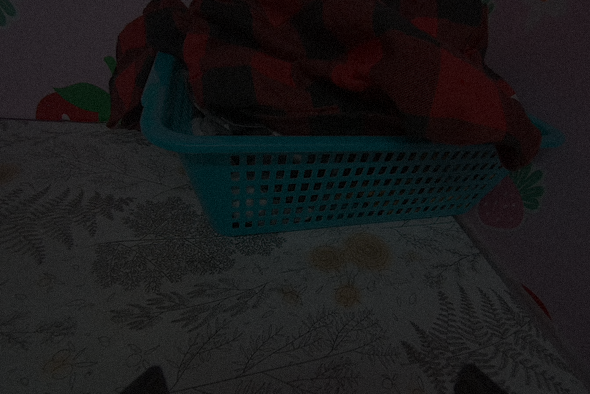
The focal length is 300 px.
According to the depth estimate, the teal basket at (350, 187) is 0.248 m from the camera.
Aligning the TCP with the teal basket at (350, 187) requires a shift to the right.
